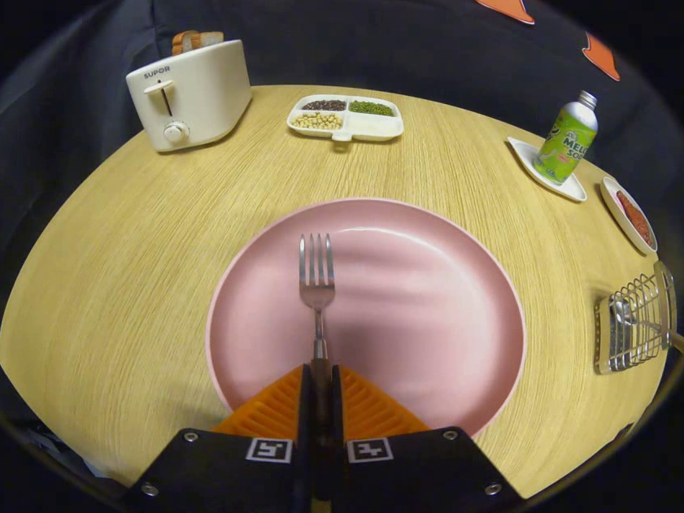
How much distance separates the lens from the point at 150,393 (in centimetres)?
13.6

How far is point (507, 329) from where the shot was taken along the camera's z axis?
0.159m

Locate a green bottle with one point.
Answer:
(567, 141)

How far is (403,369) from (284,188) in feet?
0.719

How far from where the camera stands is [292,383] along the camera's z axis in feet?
0.385

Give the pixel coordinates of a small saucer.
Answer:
(629, 215)

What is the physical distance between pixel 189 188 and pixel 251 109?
0.828 feet

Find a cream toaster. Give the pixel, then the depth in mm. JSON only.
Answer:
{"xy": [192, 93], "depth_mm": 220}

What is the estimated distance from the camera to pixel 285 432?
76 mm

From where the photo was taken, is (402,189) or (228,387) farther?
(402,189)

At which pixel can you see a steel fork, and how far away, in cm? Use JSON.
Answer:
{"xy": [316, 284], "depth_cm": 18.7}

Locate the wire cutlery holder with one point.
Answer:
(635,323)

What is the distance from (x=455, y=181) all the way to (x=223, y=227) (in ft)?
0.857

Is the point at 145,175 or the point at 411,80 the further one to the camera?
the point at 411,80

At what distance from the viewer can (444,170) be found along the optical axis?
297 millimetres

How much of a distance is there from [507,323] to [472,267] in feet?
0.194

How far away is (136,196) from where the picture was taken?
0.826 ft

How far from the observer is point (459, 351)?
165 millimetres

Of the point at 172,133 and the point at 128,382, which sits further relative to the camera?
the point at 172,133

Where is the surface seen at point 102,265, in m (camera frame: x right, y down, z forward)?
(-0.249, 0.009, 0.194)

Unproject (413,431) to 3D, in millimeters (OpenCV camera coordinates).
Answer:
(28, 73, 76)

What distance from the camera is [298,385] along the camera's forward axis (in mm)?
115

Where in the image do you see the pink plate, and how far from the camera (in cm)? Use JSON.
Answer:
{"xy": [430, 316], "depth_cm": 18.1}
